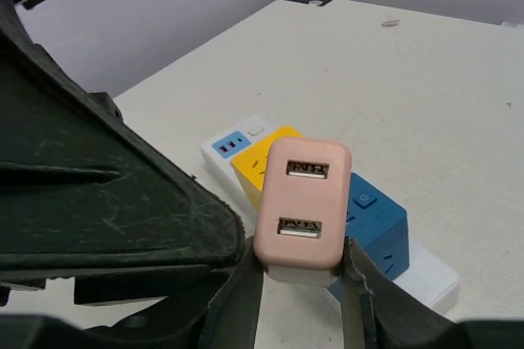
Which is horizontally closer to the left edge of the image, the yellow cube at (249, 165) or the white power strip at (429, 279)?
the yellow cube
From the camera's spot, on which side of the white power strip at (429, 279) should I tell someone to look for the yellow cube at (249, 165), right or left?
left
